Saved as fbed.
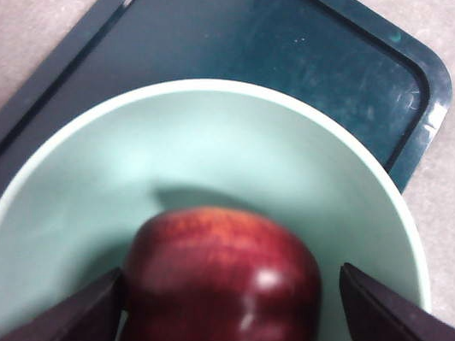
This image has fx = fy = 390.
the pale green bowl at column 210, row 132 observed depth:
13.2 cm.
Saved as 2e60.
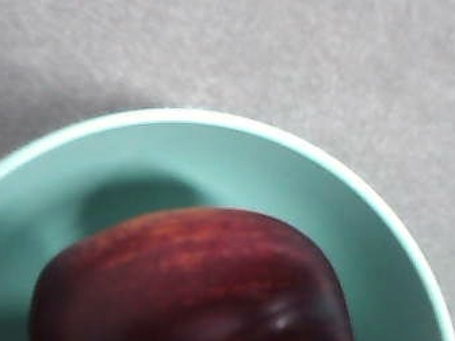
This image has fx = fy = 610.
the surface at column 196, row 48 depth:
19.5 cm.
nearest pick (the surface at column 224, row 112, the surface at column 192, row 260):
The surface at column 192, row 260.
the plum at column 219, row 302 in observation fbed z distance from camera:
9.8 cm.
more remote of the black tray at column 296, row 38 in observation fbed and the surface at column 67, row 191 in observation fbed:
The black tray at column 296, row 38 in observation fbed.
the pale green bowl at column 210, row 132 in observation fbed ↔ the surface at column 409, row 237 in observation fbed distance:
7.0 cm.
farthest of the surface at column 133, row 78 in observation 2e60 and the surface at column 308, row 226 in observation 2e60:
The surface at column 133, row 78 in observation 2e60.
